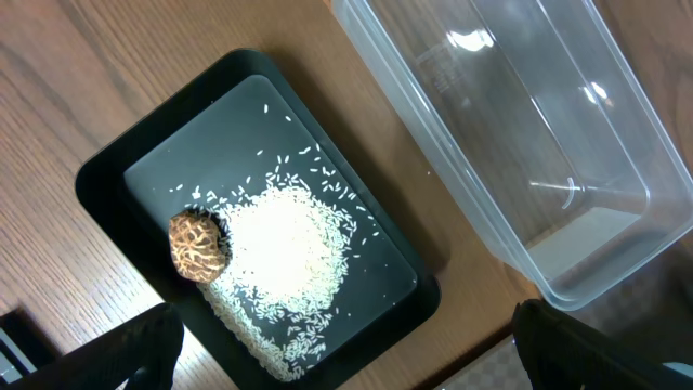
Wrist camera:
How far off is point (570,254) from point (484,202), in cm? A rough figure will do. Straight line: 11 centimeters.
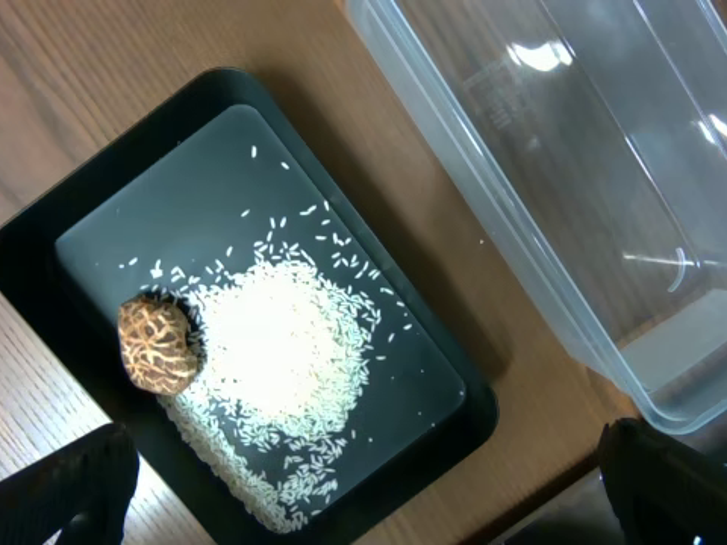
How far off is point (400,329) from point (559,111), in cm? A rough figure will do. Straight line: 18 centimeters.
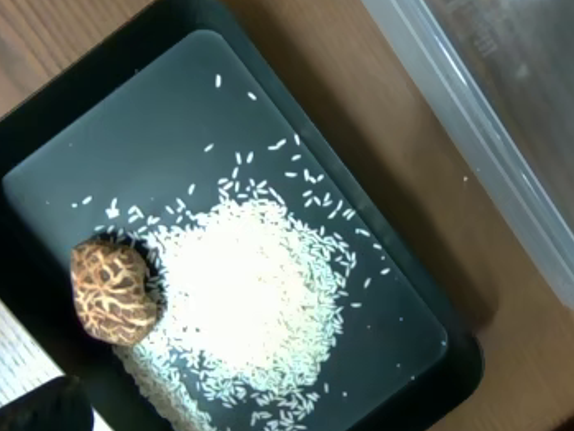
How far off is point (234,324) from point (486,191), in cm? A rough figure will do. Straight line: 17 centimeters.
